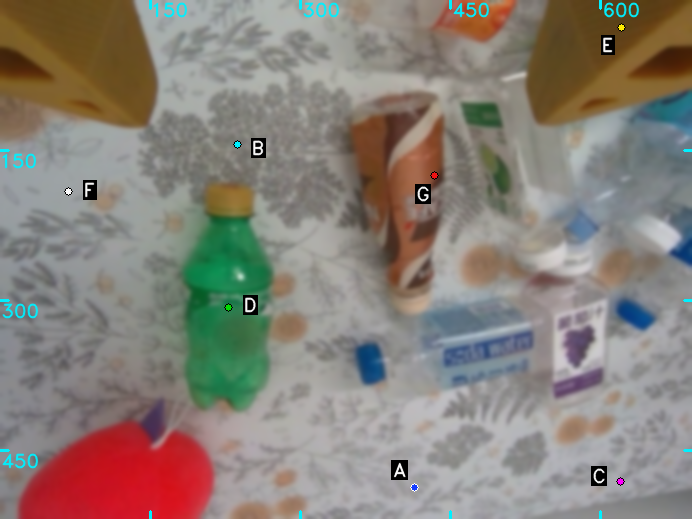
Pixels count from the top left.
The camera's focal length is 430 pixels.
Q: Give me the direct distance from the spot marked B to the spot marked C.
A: 599 mm
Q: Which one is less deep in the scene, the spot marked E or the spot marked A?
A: the spot marked E
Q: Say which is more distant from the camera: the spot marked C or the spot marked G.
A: the spot marked C
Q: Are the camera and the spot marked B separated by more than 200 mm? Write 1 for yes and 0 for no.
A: 1
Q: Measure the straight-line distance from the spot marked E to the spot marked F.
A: 317 mm
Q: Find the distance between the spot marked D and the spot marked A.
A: 314 mm
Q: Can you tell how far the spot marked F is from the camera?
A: 285 mm
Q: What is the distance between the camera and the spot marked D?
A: 274 mm
